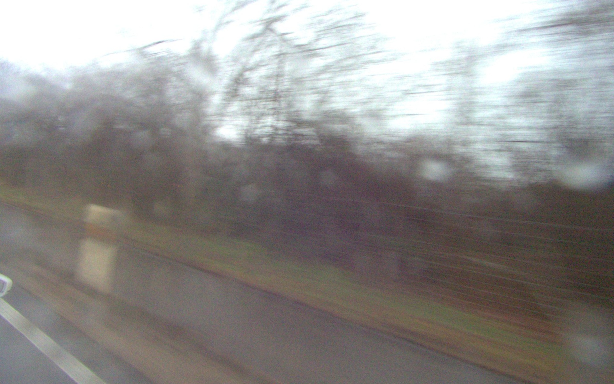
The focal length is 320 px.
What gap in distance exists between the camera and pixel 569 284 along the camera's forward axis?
6973 millimetres

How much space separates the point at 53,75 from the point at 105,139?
472cm

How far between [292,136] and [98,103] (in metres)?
7.80

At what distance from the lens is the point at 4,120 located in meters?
18.5

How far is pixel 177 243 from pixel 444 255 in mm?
7182

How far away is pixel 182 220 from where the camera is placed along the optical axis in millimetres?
11308

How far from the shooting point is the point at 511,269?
22.4 feet

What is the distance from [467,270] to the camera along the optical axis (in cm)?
696

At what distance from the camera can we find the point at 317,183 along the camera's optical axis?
9764mm

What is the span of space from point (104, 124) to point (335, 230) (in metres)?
10.2

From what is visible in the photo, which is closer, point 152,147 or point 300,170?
point 300,170

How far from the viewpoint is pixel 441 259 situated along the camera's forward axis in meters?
7.62

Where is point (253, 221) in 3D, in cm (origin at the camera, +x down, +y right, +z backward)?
(64, -177, -1017)

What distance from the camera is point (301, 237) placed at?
9.18 metres

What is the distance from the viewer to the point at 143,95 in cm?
1173

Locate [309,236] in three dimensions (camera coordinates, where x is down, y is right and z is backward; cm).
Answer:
(108, 3, -1000)

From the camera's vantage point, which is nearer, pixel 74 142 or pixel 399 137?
pixel 399 137

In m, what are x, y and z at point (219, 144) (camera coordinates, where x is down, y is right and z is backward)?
(-3.01, -4.97, -17.63)

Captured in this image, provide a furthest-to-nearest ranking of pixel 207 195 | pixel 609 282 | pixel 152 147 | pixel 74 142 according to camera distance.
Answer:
1. pixel 74 142
2. pixel 152 147
3. pixel 207 195
4. pixel 609 282

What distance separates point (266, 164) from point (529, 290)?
24.1ft

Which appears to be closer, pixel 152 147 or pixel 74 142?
pixel 152 147

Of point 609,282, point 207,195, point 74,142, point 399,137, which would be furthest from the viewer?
point 74,142

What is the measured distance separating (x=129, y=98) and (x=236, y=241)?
21.9 feet
